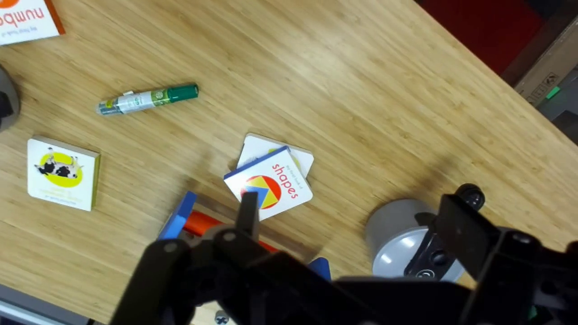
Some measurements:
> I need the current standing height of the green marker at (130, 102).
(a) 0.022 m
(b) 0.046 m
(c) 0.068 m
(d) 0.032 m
(a) 0.022 m
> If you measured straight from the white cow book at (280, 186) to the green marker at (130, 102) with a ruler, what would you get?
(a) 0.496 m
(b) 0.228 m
(b) 0.228 m
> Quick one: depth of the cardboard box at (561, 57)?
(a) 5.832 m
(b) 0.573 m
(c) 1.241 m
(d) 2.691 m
(c) 1.241 m
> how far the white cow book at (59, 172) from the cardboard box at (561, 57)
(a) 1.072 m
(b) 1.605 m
(b) 1.605 m
